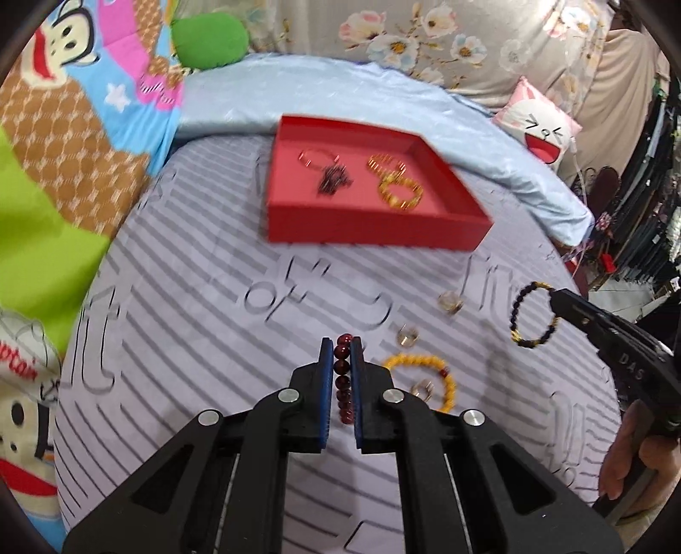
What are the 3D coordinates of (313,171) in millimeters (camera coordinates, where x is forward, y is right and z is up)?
(332, -37, 142)

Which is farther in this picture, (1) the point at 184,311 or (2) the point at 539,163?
(2) the point at 539,163

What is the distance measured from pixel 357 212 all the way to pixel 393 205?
111 mm

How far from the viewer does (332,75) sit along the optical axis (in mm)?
666

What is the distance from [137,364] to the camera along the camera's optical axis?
0.145 m

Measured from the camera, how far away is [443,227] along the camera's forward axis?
9.89 inches

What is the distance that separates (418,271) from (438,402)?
0.426 feet

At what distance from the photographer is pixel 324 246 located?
252 millimetres

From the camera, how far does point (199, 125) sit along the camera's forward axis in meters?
0.330

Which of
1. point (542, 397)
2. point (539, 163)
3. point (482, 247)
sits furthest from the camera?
point (539, 163)

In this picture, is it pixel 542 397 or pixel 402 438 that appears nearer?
pixel 402 438

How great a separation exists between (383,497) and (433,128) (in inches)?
25.13

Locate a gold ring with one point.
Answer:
(451, 301)

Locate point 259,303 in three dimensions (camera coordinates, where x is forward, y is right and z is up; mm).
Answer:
(203, -65, -20)

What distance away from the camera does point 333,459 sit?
14.4 centimetres

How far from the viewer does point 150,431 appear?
4.77 inches

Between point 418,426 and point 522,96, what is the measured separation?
1.361 meters

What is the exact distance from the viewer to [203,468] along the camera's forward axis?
47 millimetres

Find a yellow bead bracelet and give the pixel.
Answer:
(422,375)

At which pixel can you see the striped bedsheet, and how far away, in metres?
(192,341), 0.170 metres
